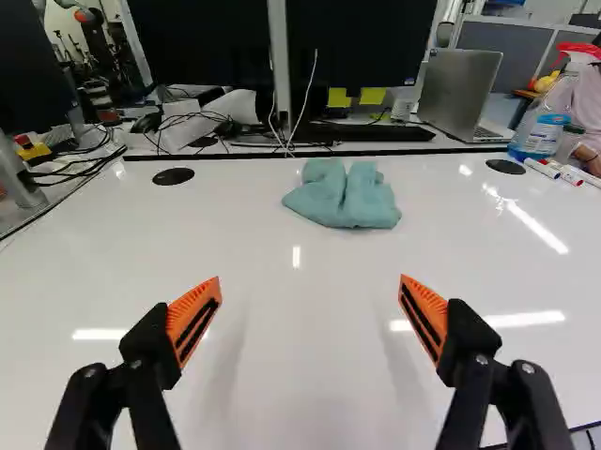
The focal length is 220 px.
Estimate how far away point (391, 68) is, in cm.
61.9
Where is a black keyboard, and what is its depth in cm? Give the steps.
Location: (310, 131)
Opposite edges: (296, 132), (432, 132)
Apparent span = 432 - 296 = 136 px
True span: about 42.5 cm
Depth = focal length * true span / apparent span = 220 * 42.5 / 136 = 68.8 cm
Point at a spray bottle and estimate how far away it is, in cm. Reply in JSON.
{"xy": [537, 140], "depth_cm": 57.2}
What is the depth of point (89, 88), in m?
0.614
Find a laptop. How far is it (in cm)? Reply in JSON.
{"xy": [460, 75], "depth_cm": 65.5}
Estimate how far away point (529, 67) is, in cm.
200.3
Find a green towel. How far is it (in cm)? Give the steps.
Location: (332, 199)
Opposite edges: (290, 192), (393, 194)
Apparent span = sqrt((393 - 290)^2 + (194 - 192)^2) = 103 px
True span: about 19.6 cm
Depth = focal length * true span / apparent span = 220 * 19.6 / 103 = 41.9 cm
